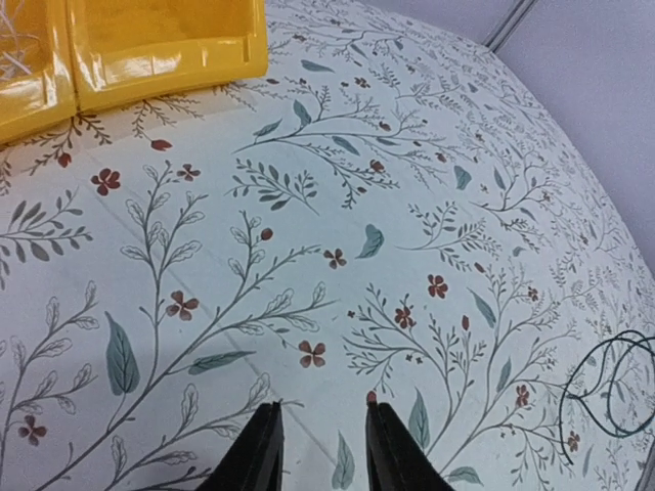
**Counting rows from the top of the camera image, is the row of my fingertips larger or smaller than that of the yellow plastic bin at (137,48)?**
larger

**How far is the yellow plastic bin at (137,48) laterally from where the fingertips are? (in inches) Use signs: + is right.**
-4.0

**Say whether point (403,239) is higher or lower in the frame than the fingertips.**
higher

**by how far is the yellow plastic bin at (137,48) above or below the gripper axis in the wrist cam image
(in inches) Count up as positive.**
4.6

